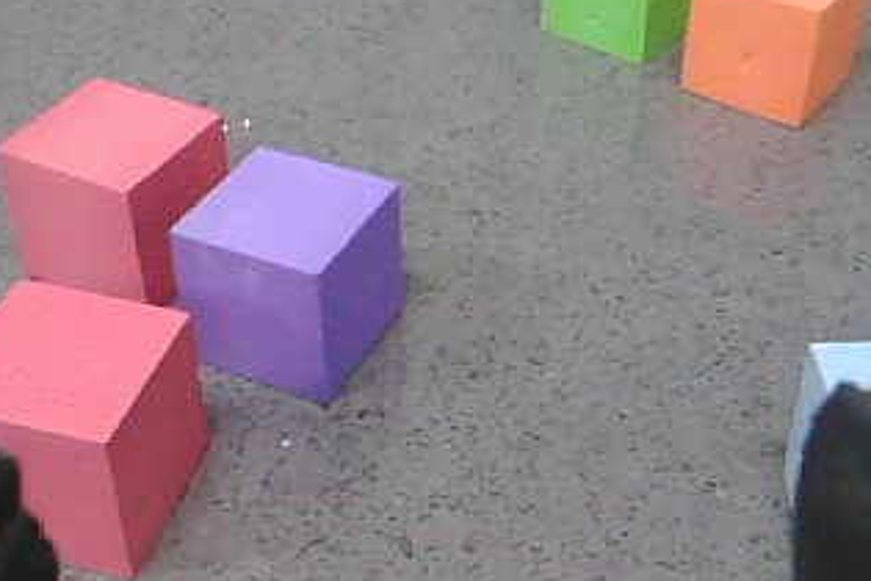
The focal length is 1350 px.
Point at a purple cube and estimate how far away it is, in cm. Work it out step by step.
Location: (288, 255)
Edges: (250, 376), (323, 164)
Apparent span = √((323 − 250)² + (376 − 164)²) = 224 px
True span ≈ 8.1 cm
Depth = focal length × true span / apparent span = 1350 × 8.1 / 224 = 48.8 cm
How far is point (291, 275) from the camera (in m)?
0.45
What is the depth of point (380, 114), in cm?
64.3
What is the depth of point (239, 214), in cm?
47.4
